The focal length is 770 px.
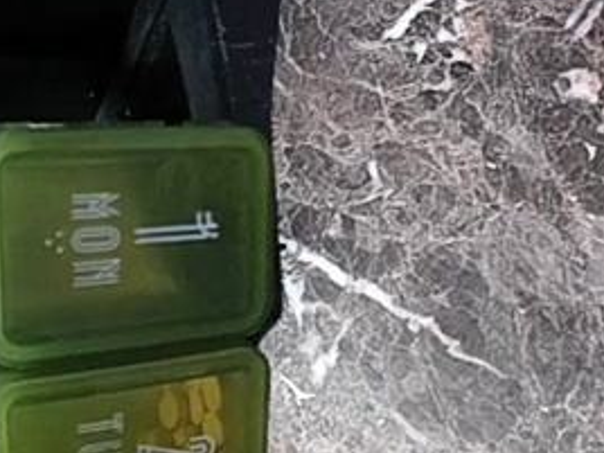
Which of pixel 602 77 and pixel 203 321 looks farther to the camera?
pixel 602 77

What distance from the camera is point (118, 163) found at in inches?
3.55

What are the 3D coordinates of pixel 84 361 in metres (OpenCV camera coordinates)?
(-0.026, 0.017, 0.092)

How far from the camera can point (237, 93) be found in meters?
0.116

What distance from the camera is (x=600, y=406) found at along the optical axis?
23.1 centimetres

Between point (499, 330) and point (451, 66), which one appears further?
point (451, 66)

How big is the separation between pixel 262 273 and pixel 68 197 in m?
0.030

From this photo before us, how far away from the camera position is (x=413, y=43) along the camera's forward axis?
0.285 metres

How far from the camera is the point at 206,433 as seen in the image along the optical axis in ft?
0.335

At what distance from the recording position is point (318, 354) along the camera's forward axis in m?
0.288

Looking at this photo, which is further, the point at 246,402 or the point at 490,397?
the point at 490,397

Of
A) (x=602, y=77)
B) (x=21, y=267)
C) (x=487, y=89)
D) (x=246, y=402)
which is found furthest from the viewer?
(x=487, y=89)

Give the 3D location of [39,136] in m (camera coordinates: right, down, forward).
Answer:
(-0.030, -0.010, 0.085)

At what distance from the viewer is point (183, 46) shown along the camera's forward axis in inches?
4.88

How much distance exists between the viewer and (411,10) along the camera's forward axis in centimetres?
28.7

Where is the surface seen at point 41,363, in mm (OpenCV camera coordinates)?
(-31, 17, 88)

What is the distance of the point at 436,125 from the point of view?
0.905ft

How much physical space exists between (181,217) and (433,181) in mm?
189

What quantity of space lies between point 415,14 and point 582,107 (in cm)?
7.5

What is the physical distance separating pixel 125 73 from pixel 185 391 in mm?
76

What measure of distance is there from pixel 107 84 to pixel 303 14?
172 millimetres

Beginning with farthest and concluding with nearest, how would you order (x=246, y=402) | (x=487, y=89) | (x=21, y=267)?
(x=487, y=89)
(x=246, y=402)
(x=21, y=267)

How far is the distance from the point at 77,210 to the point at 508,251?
19.4 cm
